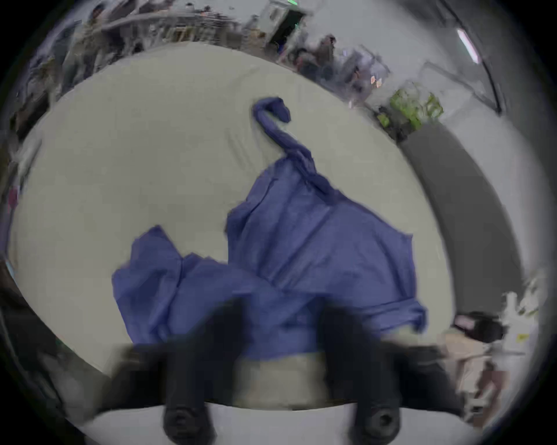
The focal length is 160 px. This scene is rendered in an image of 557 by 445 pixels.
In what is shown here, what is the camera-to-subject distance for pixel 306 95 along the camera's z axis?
547 millimetres

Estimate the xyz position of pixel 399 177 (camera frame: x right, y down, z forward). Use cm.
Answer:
(62.2, -23.6, 68.4)

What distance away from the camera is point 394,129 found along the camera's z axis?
3605mm

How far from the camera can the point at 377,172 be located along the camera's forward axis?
0.527 m

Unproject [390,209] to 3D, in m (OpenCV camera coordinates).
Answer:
(0.361, -0.043, 0.454)

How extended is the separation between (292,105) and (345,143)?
213 mm

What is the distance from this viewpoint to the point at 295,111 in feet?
1.384

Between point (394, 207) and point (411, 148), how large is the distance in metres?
1.046

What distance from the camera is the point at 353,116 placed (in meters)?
0.759

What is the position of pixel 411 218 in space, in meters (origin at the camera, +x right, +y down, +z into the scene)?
(0.555, -0.019, 0.546)

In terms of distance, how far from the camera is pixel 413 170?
95.8 cm

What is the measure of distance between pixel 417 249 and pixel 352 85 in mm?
7328

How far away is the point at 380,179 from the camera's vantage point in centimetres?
51.3

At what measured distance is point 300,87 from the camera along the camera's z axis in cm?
57.2

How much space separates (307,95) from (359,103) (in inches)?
235.45

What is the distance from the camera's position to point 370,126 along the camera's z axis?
34.80 inches
